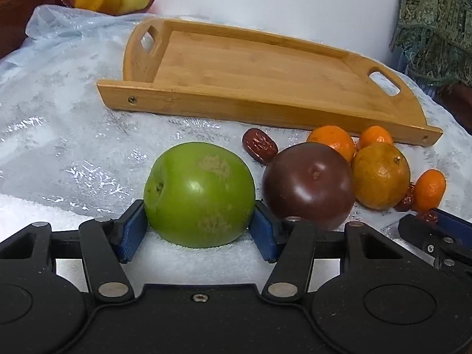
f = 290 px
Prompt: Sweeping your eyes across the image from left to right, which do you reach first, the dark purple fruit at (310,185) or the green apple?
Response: The green apple.

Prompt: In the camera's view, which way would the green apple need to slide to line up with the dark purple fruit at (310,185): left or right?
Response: Right.

